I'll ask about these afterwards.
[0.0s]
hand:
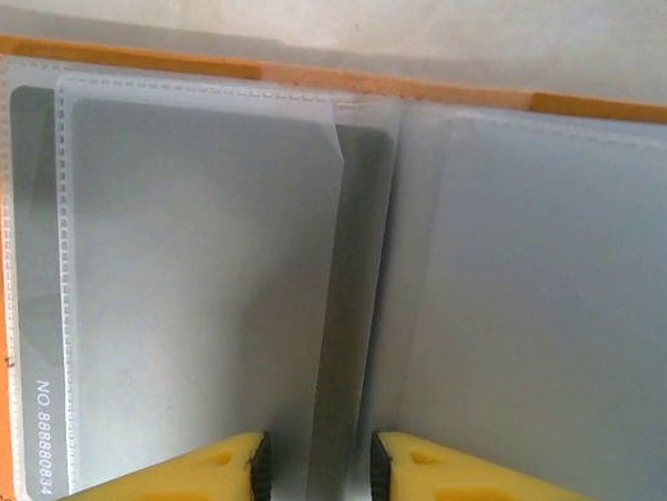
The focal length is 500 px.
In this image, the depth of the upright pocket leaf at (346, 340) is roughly 8.9 centimetres.
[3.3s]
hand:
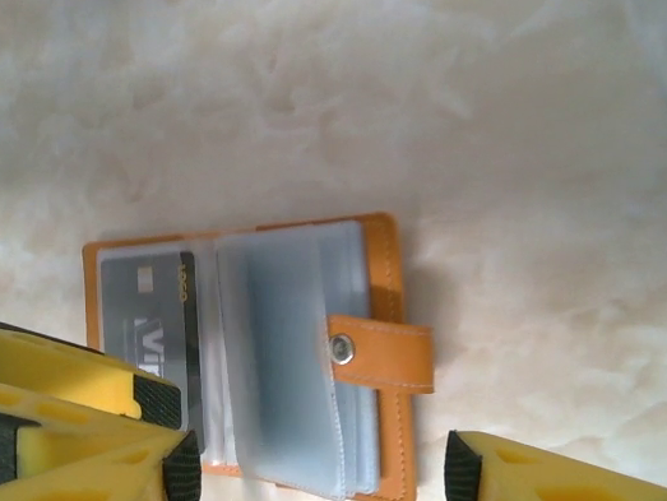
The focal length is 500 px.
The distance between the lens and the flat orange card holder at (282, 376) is 18.6 centimetres.
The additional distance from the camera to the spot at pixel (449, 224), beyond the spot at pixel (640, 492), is 11.2 centimetres.
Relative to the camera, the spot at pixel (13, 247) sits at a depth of 27.0 centimetres.
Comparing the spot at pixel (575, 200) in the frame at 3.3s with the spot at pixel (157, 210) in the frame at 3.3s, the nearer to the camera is the spot at pixel (575, 200) in the frame at 3.3s.
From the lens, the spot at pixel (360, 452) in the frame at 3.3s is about 17.3 centimetres away.
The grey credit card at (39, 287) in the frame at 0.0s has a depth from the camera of 9.9 centimetres.
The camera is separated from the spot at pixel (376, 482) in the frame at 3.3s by 17.1 centimetres.
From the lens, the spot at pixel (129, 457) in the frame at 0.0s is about 10.2 centimetres away.
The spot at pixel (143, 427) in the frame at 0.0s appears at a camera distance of 9.9 centimetres.
